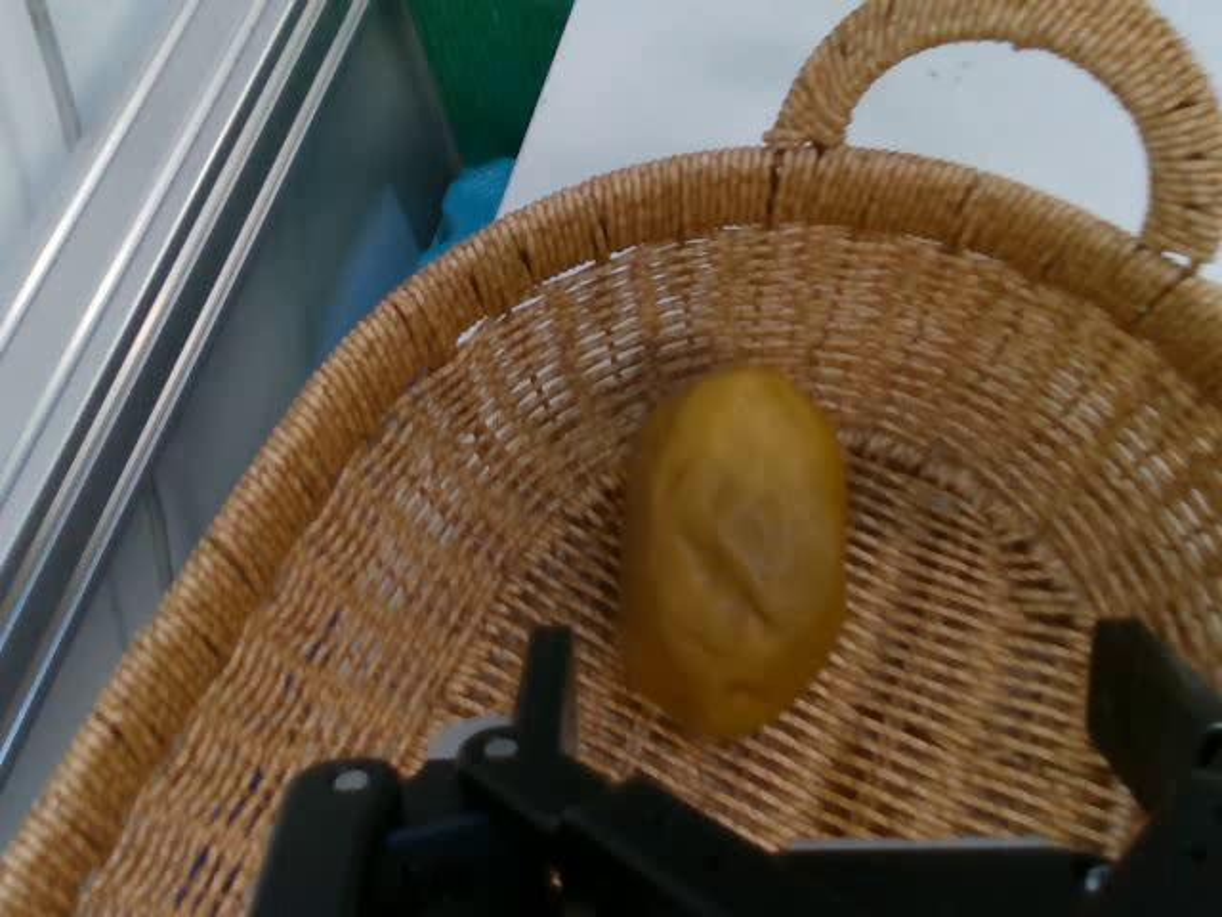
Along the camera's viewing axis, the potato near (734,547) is 26.4cm out.
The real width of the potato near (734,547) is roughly 5.3cm.
